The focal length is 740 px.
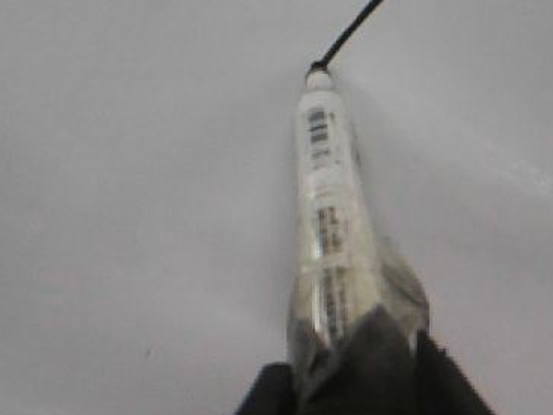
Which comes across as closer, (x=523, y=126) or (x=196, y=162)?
(x=523, y=126)

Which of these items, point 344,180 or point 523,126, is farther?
point 523,126

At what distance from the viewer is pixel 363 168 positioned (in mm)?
201

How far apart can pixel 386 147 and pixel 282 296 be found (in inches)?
2.25

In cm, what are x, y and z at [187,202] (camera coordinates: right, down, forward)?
(-2.7, -0.1, 23.4)

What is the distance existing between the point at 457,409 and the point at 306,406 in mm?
20

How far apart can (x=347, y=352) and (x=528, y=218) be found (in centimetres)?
8.9

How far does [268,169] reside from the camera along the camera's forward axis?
0.216 meters

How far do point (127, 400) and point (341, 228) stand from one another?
0.151 metres

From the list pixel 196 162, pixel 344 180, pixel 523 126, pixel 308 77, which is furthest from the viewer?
pixel 196 162

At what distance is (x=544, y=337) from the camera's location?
0.608 ft

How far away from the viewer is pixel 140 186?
241mm

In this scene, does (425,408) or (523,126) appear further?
(523,126)

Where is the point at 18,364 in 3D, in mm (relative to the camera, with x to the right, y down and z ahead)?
(-95, 58, 287)

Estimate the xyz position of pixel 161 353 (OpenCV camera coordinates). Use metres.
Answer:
(-0.038, 0.048, 0.251)

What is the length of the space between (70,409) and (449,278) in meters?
0.156

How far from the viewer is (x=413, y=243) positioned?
0.651 feet

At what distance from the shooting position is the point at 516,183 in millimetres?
181

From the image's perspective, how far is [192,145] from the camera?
228mm

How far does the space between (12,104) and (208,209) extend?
8.2cm

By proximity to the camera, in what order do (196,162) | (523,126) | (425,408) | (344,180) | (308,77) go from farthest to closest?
1. (196,162)
2. (308,77)
3. (523,126)
4. (344,180)
5. (425,408)

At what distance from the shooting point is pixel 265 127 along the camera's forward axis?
214 millimetres

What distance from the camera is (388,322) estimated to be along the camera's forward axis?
0.119 meters
